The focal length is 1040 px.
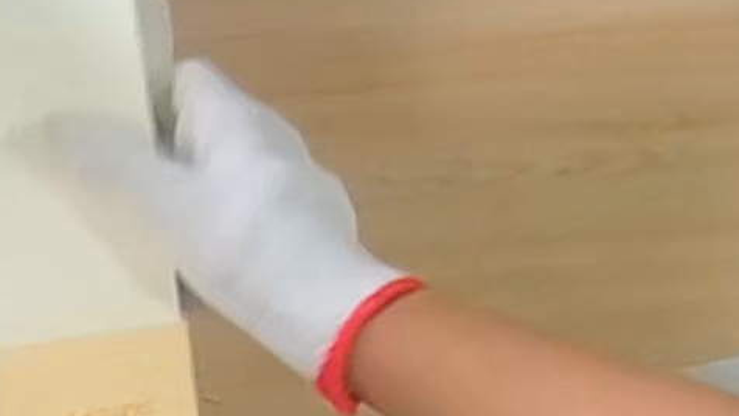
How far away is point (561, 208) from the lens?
22.03 inches

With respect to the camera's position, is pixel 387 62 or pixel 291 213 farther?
pixel 387 62

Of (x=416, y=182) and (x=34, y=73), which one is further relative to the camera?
(x=416, y=182)

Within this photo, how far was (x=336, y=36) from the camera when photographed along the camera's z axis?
2.184 ft

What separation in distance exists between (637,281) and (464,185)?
106 millimetres

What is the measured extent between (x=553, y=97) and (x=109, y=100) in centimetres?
31.8

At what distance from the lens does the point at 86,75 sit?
38.8cm

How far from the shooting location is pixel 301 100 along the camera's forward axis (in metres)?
0.637

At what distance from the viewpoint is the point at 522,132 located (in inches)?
23.36

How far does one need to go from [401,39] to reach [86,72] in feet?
1.002

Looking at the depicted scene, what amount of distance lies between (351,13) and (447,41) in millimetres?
68

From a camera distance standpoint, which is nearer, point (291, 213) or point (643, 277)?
point (291, 213)

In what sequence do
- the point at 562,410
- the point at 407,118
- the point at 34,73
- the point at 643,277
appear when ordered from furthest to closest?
the point at 407,118 → the point at 643,277 → the point at 34,73 → the point at 562,410

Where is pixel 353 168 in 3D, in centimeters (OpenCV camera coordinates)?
(-1.0, -2.3, 60.5)

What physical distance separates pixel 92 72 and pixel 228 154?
0.240 ft

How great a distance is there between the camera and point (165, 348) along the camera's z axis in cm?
33.5

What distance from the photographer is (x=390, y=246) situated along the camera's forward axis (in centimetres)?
57.8

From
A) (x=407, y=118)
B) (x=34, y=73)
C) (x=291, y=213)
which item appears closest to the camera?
(x=291, y=213)

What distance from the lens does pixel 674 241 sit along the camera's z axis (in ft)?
1.812

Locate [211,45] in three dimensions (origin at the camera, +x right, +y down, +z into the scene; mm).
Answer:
(-101, -104, 663)

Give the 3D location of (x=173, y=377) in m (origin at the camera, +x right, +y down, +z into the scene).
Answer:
(-0.062, 0.054, 0.333)

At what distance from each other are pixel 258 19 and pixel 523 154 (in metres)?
0.207

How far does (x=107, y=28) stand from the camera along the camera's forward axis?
398mm
